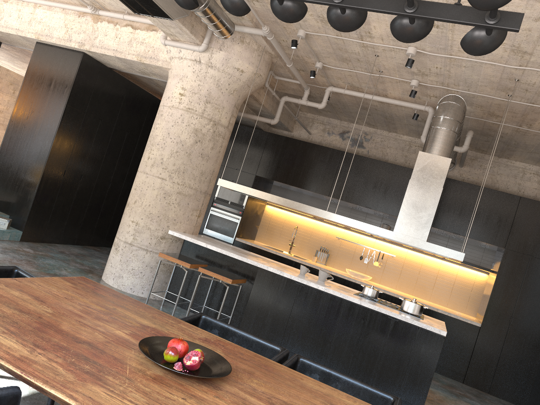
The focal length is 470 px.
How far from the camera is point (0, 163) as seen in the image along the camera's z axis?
7.34 m

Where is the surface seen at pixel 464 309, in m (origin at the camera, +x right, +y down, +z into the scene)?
(3.42, 1.87, 8.21)

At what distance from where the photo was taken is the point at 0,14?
7.61 m

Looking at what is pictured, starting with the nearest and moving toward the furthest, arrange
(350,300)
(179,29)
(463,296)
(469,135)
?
(350,300), (179,29), (469,135), (463,296)

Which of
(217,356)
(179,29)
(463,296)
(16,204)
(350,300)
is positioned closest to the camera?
(217,356)

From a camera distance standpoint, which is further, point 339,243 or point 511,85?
point 339,243

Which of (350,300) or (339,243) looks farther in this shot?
(339,243)

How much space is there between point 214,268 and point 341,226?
397cm

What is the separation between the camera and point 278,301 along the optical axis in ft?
17.9

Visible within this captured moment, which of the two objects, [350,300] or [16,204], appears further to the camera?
[16,204]

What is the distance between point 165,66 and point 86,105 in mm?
1849

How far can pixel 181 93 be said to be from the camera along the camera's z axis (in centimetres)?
621

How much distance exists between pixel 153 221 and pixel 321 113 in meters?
4.56

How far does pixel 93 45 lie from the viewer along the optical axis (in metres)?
6.88

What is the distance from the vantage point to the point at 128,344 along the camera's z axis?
7.06ft

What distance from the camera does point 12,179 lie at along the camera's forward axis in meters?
7.22

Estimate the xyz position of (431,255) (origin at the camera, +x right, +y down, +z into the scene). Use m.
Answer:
(2.94, 0.96, 8.51)

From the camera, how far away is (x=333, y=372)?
9.44 ft

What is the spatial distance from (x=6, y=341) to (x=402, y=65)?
17.3 feet

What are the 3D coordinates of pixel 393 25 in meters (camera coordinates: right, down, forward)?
(0.56, -0.80, 2.12)

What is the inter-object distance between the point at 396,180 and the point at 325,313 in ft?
11.3

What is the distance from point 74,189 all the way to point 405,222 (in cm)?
534

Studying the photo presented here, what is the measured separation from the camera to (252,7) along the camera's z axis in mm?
5507
